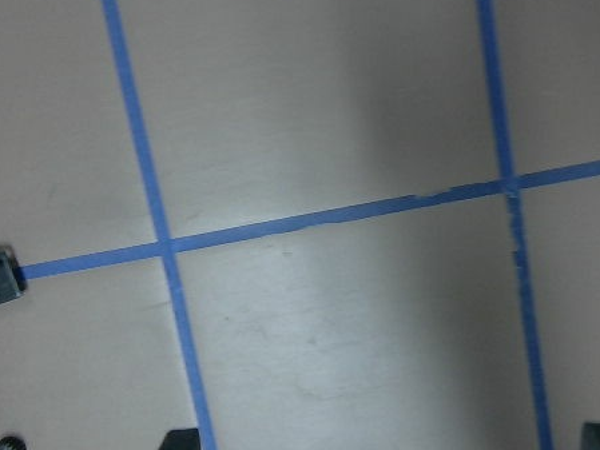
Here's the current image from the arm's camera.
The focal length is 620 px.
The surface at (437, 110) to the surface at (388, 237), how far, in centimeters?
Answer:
~9.2 centimeters
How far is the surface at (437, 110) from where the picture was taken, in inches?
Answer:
Depth: 16.1 inches.
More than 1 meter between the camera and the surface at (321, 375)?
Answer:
Nope
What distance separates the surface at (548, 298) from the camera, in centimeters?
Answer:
Roughly 42.4 centimeters.
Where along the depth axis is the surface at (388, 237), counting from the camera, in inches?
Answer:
16.7 inches or so.
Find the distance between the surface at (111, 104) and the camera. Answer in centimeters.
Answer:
Maybe 42.5 centimeters.
